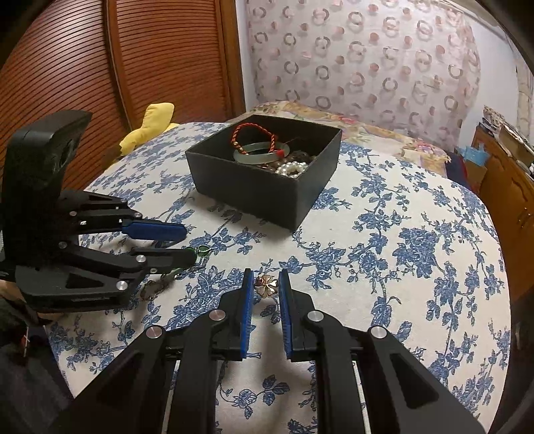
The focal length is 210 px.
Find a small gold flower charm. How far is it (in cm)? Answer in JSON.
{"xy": [266, 284], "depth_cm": 12.8}
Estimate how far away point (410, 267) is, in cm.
14.5
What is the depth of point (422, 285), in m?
0.13
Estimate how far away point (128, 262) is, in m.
0.11
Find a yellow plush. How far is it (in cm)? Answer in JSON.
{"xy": [150, 127], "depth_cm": 55.0}
